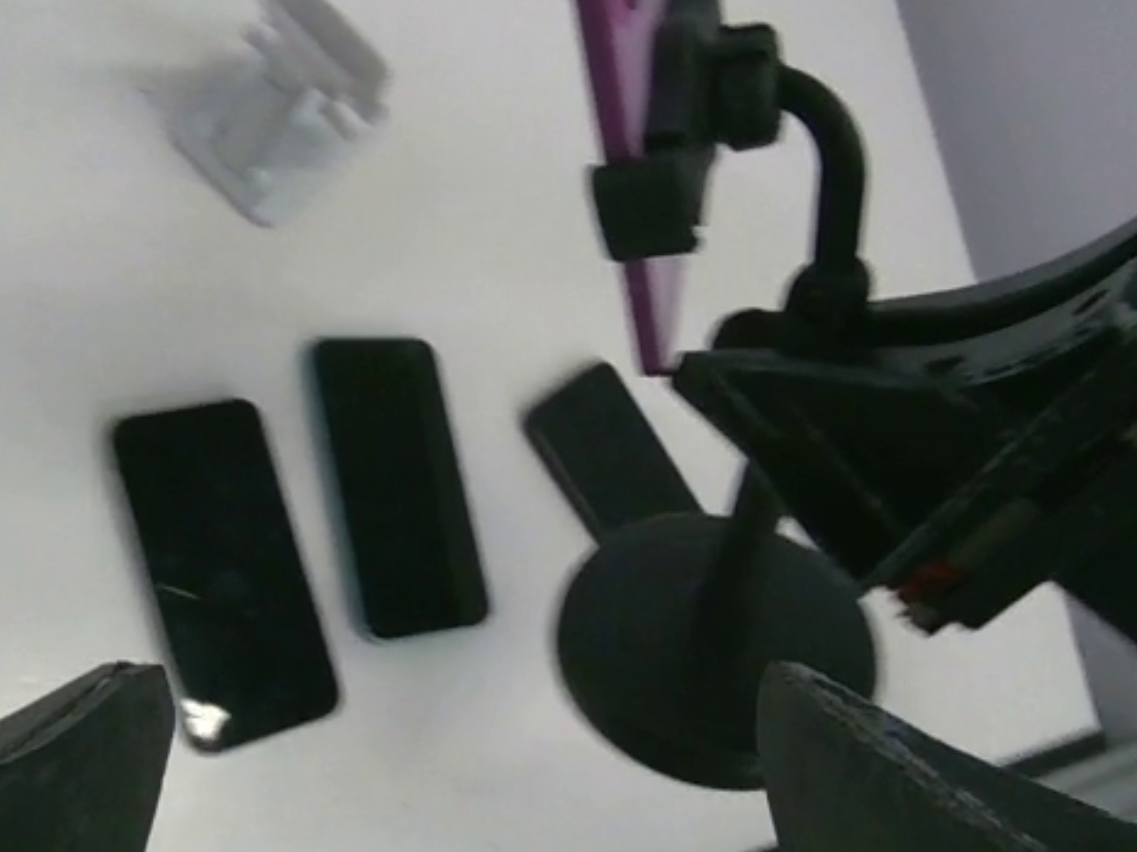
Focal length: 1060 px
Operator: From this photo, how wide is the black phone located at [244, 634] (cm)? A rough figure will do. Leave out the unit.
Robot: 6
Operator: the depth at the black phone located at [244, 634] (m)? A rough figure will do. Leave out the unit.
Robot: 0.44
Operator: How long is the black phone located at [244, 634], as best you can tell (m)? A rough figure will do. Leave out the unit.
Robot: 0.14
